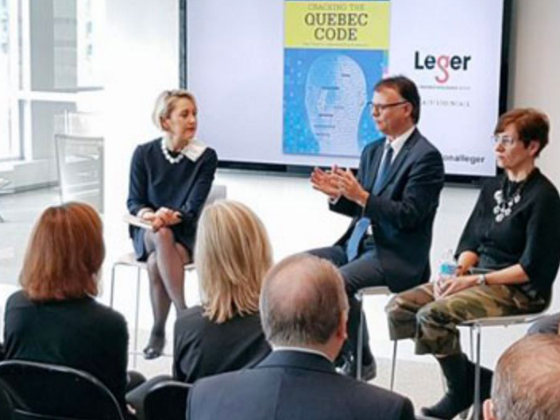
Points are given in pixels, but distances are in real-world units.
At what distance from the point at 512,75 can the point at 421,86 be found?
454 mm

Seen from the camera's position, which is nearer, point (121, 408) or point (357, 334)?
point (121, 408)

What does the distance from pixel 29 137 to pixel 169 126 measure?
1982 mm

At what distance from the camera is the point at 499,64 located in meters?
4.98

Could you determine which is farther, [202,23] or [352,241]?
[202,23]

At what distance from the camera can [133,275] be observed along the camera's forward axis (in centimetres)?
609

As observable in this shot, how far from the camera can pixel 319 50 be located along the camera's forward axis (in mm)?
5416

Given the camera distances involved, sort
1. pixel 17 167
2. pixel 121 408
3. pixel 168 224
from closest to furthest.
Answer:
pixel 121 408
pixel 168 224
pixel 17 167

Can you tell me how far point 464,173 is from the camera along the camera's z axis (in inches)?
203

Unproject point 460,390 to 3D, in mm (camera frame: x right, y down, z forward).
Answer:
(743, 743, 4324)

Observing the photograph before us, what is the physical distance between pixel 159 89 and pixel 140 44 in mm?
271

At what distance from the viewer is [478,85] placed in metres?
5.04

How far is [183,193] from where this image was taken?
5051 mm

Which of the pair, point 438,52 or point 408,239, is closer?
point 408,239

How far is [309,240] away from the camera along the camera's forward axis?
5.60m

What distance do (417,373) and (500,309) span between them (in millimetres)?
1348

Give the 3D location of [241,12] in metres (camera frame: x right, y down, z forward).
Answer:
(-0.20, -1.04, 5.55)

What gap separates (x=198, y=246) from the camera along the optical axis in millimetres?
3175

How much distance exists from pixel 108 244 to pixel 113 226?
122 millimetres

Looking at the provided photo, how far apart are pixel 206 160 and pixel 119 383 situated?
6.94 feet

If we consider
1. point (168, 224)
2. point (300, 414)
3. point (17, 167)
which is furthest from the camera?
point (17, 167)

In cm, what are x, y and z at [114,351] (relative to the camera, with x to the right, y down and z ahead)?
(-46, 40, 301)

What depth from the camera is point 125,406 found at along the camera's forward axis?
3056 mm
